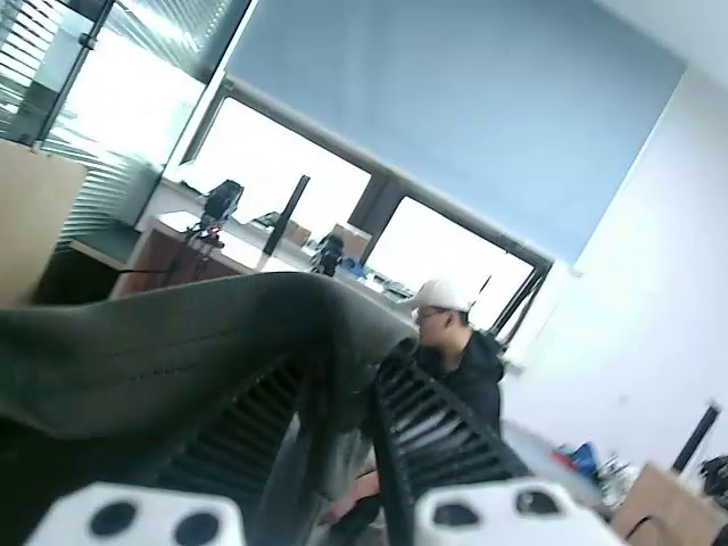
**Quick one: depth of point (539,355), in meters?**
2.53 m

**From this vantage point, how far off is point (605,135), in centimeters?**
246 cm

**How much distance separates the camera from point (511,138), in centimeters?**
246 cm

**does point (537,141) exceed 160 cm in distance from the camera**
Yes

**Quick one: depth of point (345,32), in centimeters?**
243 cm

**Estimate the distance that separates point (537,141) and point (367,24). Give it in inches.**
38 in

